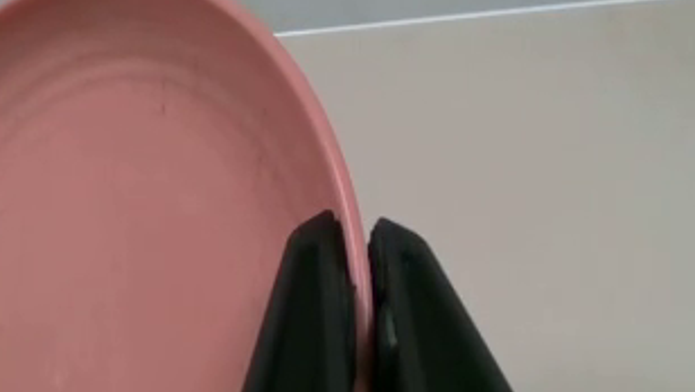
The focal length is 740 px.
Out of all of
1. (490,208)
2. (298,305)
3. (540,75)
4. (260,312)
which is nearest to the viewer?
(298,305)

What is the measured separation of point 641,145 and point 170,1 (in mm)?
396

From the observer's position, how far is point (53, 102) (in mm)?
171

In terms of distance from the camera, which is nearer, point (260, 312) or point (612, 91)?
point (260, 312)

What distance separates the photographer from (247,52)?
138 mm

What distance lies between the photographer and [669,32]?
57.7 centimetres

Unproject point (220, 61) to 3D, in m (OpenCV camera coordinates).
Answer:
(-0.026, -0.026, 0.147)

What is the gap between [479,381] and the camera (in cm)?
8.7

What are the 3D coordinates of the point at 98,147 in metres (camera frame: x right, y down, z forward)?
(-0.057, -0.011, 0.164)

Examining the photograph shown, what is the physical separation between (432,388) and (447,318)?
0.012 metres

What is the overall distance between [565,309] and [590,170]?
11.9 centimetres

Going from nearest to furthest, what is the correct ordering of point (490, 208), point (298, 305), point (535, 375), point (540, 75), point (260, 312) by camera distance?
point (298, 305), point (260, 312), point (535, 375), point (490, 208), point (540, 75)

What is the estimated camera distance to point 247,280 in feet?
0.456

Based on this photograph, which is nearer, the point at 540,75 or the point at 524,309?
the point at 524,309

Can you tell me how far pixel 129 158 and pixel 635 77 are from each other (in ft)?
1.502

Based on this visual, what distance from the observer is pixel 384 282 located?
0.343 ft

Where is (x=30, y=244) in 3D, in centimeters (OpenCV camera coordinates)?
(-7.6, 1.2, 17.0)

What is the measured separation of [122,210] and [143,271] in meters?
0.015

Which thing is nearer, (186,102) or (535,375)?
(186,102)

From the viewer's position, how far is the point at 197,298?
0.145 m

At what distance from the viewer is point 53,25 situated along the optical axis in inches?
6.43

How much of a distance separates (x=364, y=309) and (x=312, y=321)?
0.036 ft

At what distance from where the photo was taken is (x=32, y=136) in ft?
0.569
